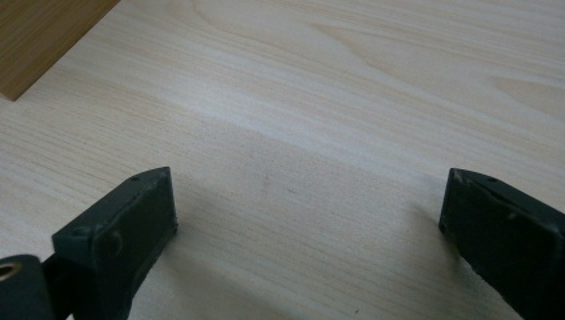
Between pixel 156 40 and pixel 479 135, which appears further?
pixel 156 40

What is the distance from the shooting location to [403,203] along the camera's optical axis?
10.3cm

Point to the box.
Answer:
[40, 34]

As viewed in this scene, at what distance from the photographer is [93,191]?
4.13 inches

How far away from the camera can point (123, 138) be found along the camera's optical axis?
0.115 m

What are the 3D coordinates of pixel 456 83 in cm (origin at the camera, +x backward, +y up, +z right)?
(-12.9, 3.4, 7.8)

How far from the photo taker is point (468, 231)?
76 millimetres

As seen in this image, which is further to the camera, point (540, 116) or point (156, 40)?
point (156, 40)

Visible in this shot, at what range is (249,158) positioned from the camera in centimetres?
11.2

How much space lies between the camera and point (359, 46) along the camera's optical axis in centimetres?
14.0

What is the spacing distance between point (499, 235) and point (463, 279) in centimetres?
3.4

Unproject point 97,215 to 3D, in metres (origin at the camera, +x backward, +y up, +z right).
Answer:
(-0.057, -0.011, -0.037)

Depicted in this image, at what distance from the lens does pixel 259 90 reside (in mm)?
127

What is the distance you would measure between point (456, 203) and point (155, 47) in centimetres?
14.1

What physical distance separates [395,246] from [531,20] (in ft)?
0.471

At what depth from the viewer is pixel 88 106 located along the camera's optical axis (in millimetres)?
123

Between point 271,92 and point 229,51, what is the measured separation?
0.107 feet

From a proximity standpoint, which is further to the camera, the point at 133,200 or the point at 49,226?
the point at 49,226
